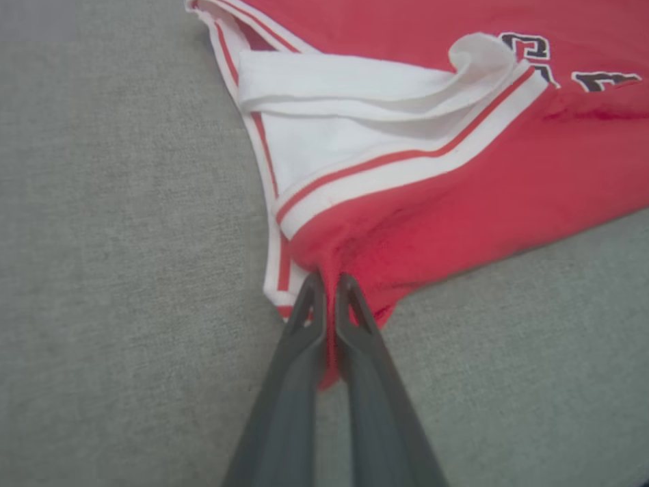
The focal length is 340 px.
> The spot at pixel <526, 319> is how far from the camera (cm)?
14.0 centimetres
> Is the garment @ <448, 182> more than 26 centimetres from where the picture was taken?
no
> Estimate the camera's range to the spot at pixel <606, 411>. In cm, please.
13.2 centimetres
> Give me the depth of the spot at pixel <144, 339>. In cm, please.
11.0 centimetres
